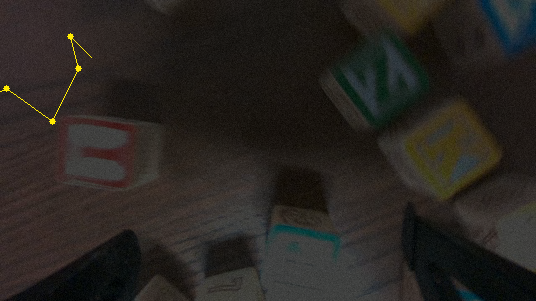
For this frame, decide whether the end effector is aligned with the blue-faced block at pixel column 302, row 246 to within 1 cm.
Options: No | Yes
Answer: No
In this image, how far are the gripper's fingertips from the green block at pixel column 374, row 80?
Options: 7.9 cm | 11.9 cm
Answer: 7.9 cm
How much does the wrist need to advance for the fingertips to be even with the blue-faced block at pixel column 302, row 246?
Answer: 1.7 cm.
